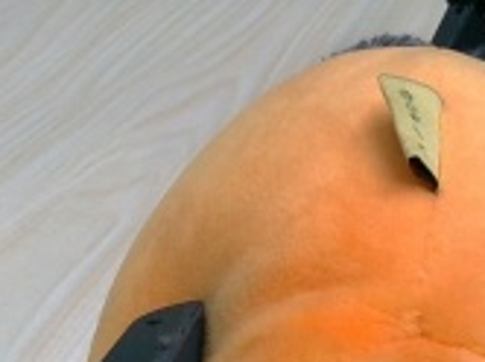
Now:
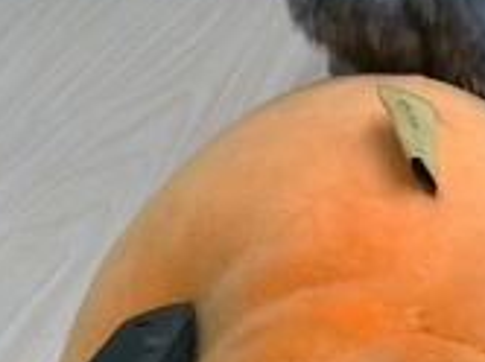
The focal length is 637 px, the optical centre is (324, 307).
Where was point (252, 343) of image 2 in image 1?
moved
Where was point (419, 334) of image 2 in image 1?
moved
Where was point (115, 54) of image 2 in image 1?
[163, 35]
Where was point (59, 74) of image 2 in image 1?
[109, 50]
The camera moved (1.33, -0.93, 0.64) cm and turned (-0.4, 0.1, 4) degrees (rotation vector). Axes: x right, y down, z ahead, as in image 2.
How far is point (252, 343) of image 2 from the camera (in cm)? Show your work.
Same point in image 1: it moved, so can't triangulate
Estimated depth ≈ 7.6 cm
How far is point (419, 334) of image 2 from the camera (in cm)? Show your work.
Same point in image 1: it moved, so can't triangulate
Estimated depth ≈ 7.5 cm
